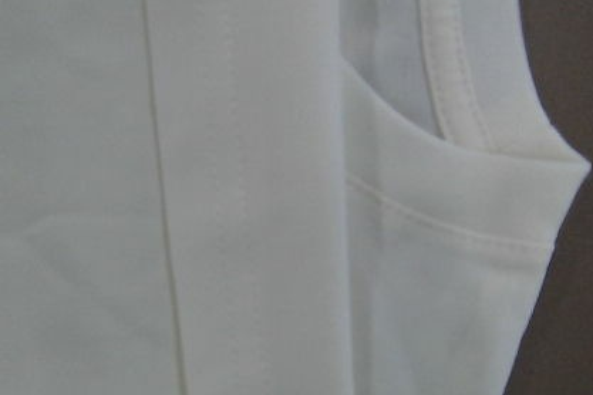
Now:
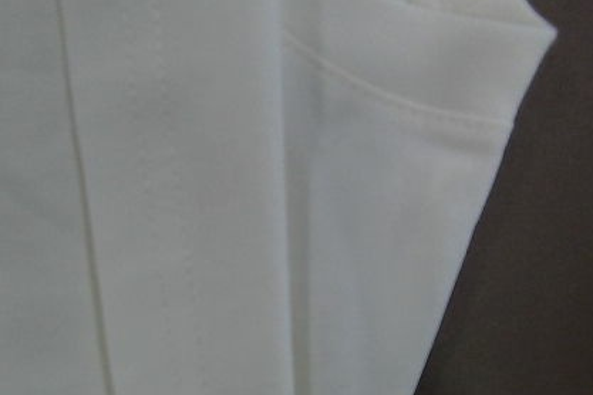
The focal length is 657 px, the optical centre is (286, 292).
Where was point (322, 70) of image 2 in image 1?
[380, 205]
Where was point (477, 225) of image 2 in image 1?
[524, 334]
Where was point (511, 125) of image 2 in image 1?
[552, 246]
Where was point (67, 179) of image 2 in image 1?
[163, 304]
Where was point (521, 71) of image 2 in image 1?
[559, 200]
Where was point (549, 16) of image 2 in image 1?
[583, 150]
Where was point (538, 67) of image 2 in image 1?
[575, 192]
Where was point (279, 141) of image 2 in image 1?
[344, 267]
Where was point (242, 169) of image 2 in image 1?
[312, 293]
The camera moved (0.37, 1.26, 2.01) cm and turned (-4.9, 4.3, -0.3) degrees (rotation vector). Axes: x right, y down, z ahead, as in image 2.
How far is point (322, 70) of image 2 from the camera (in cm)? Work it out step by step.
Match in image 1: (380, 205)
Lens distortion: small
Without the rotation = (380, 205) rotated by (4.9, -4.3, 0.3) degrees = (332, 148)
Parallax in y = 148 - 70 = 78 px
Pixels from centre = 148 - 292 = -144 px
Depth = (focal length * move down - pixels from centre * move ahead) / parallax = (657 * 1.26 - (-144) * 2.01) / 78 = (827.82 - (-289.44)) / 78 = 1117.26 / 78 = 14.3 cm
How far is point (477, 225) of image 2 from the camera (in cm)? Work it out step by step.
Match in image 1: (524, 334)
Lens distortion: small
Without the rotation = (524, 334) rotated by (4.9, -4.3, 0.3) degrees = (469, 278)
Parallax in y = 278 - 225 = 53 px
Pixels from centre = 278 - 292 = -14 px
Depth = (focal length * move down - pixels from centre * move ahead) / parallax = (657 * 1.26 - (-14) * 2.01) / 53 = (827.82 - (-28.14)) / 53 = 855.96 / 53 = 16.2 cm
